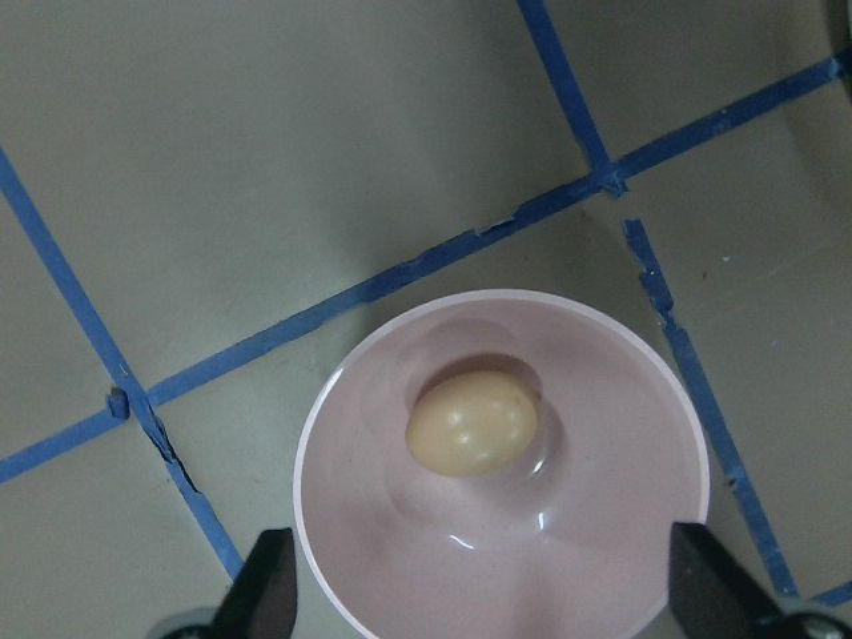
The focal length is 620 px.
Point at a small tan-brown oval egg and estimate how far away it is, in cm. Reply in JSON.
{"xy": [474, 422], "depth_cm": 24.5}
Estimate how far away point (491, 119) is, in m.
0.263
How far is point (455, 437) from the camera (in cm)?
24.6
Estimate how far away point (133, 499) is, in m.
0.293
